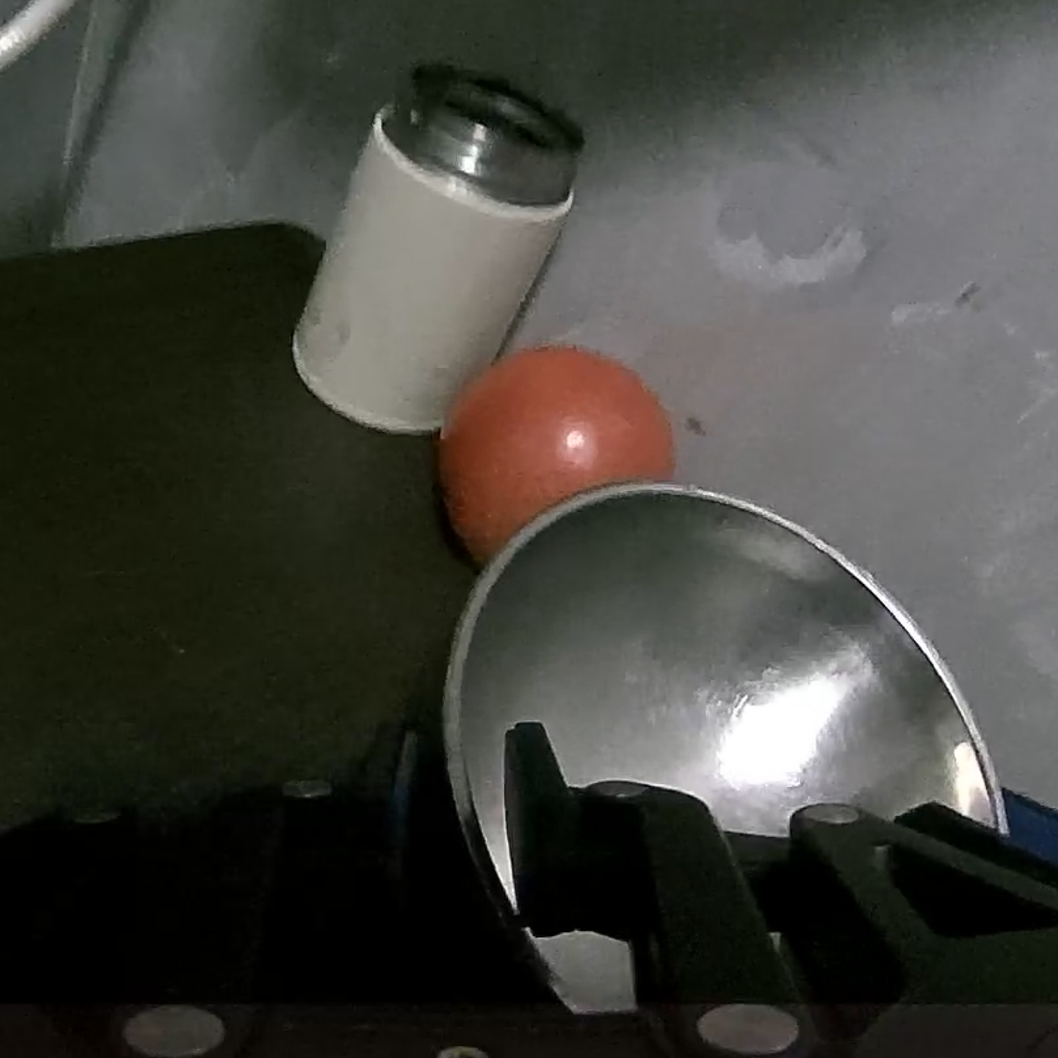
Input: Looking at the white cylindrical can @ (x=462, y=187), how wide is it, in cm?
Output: I'd estimate 6.3 cm.
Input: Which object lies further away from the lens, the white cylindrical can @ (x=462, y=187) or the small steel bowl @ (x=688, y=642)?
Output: The white cylindrical can is further.
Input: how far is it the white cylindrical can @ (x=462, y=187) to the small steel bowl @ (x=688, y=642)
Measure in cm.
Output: They're about 14.7 cm apart.
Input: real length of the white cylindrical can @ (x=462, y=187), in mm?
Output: Looks like 119 mm.
